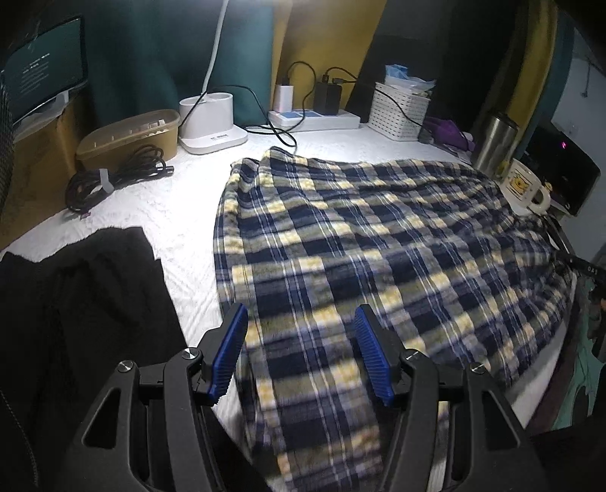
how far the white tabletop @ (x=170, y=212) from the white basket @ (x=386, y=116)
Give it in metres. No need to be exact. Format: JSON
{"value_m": 0.45}
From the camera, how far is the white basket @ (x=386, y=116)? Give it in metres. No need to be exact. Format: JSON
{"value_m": 0.41}
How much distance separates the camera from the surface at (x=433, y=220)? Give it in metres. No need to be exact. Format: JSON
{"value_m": 0.24}
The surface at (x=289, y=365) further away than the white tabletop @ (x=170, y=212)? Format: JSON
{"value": false}
